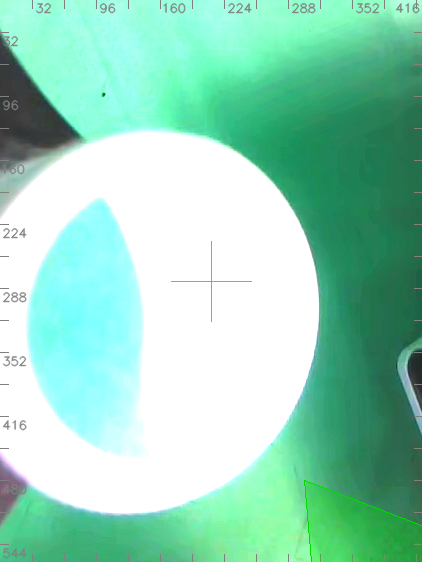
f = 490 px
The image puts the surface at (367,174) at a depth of 48.3 cm.
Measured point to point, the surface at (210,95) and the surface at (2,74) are 37.6 cm apart.
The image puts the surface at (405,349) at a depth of 48.2 cm.
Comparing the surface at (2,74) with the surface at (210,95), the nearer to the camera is the surface at (2,74).
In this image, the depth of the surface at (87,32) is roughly 38.1 cm.
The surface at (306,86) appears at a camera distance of 46.1 cm.
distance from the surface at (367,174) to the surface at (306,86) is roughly 10.5 cm
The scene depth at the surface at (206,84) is 41.9 cm.
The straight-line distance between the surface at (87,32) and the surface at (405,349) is 40.1 cm.
